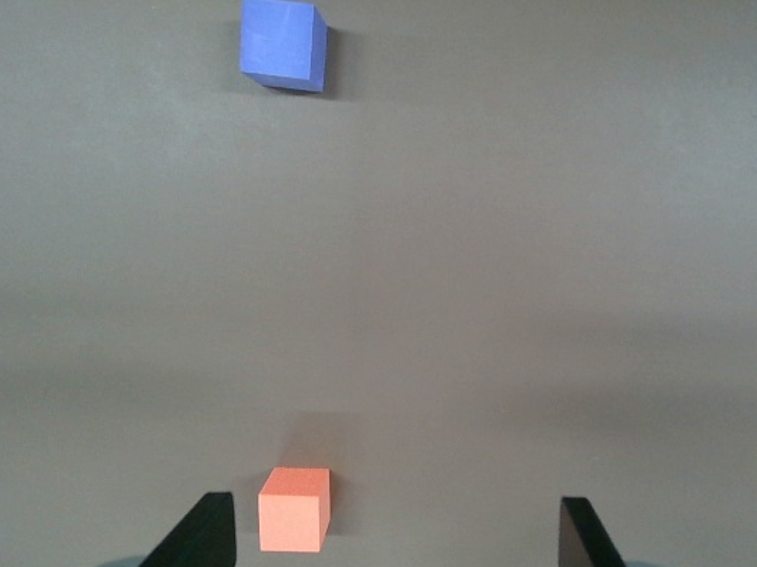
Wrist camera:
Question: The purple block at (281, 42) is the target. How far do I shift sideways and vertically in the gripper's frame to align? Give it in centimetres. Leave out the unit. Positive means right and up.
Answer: (-12, 24)

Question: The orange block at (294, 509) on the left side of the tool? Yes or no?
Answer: yes

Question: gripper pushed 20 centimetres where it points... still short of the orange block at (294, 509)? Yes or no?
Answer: yes

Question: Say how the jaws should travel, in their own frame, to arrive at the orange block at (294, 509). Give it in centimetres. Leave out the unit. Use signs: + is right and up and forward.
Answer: (-13, -19, 36)

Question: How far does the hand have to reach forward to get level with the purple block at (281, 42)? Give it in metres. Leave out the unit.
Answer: 0.32

